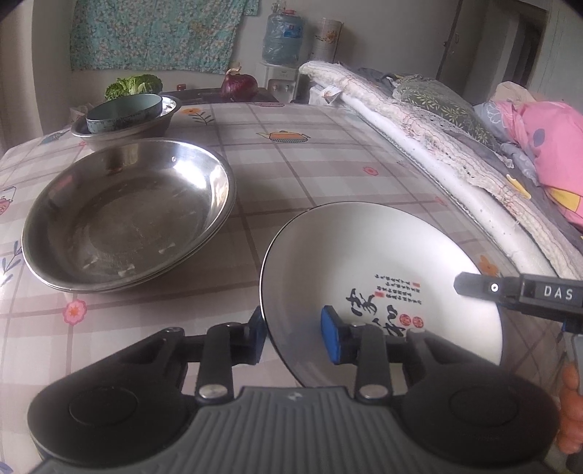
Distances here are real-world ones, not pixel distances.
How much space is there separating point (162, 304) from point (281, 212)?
0.14 m

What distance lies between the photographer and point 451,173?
0.37 m

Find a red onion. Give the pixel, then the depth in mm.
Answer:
[239,86], 568 mm

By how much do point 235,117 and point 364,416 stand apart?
1.534 ft

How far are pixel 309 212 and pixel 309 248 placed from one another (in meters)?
0.03

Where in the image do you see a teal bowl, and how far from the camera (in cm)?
[124, 109], 31.3 cm

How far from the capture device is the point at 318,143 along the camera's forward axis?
0.38 metres

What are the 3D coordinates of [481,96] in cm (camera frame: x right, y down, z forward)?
(225.3, -182.3, 229.9)

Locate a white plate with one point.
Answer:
[383, 255]

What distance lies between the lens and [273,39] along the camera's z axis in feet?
4.75

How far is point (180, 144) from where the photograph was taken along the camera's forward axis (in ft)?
0.80

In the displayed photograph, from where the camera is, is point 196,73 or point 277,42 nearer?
point 277,42

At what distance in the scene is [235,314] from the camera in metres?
0.17

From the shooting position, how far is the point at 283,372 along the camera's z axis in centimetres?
14.9

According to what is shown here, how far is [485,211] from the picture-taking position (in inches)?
12.49

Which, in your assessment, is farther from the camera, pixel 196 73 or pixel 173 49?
pixel 196 73

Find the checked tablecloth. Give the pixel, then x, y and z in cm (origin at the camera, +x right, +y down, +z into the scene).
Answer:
[310,164], at (2.0, -10.5, 32.9)

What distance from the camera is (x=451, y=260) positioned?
0.19 meters

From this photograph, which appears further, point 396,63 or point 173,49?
point 396,63

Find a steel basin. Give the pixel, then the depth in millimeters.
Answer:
(120, 133), 254 millimeters

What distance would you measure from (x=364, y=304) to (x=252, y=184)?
171mm

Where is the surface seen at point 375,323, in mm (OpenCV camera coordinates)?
(55, 50, 173)
